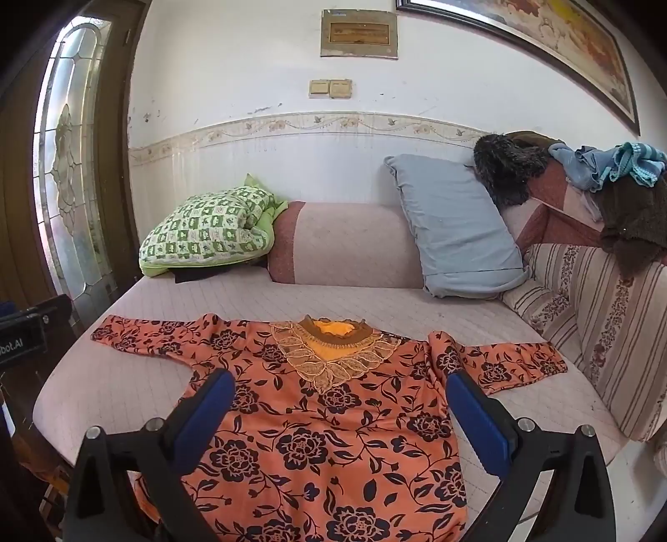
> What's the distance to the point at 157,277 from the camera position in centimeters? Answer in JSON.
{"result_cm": 79.1}
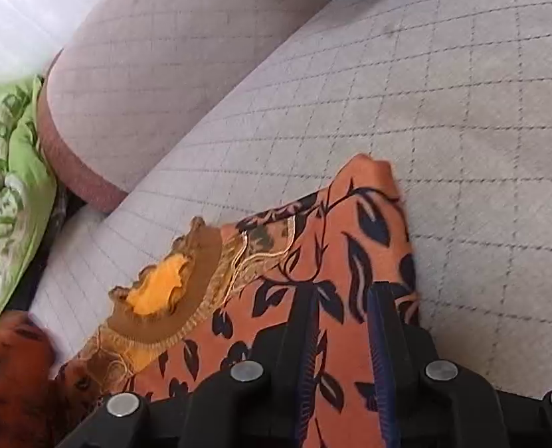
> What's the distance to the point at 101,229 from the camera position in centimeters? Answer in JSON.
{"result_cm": 61.7}
